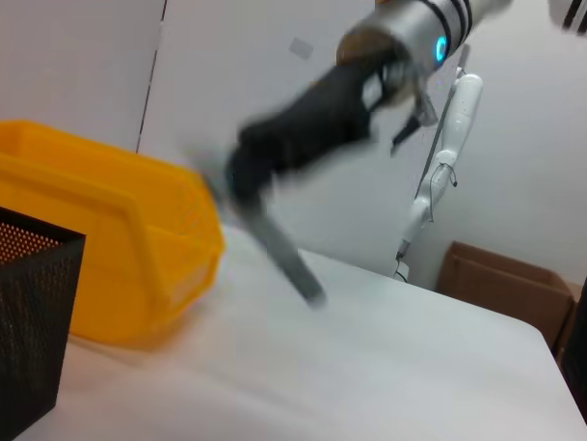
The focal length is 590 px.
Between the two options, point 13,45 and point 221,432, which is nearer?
point 221,432

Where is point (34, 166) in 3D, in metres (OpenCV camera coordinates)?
(-0.173, -0.036, 0.395)

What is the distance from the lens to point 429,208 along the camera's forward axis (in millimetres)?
2118

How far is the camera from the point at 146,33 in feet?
2.497

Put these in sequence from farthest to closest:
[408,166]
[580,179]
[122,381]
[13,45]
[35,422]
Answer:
[580,179]
[408,166]
[13,45]
[122,381]
[35,422]

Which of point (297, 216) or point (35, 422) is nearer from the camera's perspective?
point (35, 422)

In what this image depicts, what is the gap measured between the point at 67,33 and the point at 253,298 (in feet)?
1.089

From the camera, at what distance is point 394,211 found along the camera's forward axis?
31.26 inches

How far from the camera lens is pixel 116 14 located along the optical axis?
683mm

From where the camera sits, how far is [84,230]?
1.326ft

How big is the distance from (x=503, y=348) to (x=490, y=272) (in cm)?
179.3

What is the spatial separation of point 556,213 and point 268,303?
2304 mm

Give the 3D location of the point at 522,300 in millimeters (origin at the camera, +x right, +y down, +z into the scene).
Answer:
(909, 318, 2348)

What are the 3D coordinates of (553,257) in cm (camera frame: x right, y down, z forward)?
(114.8, 16.2, 261.9)

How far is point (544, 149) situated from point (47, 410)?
2520 mm

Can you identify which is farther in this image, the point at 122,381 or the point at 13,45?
the point at 13,45

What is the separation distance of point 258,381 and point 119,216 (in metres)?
0.160

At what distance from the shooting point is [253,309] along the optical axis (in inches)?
22.24

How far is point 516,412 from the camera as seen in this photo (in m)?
0.503

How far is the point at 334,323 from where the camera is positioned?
0.583m

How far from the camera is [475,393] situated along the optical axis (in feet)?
1.699

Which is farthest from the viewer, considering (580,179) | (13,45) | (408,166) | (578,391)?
(580,179)

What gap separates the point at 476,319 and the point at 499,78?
2.007m
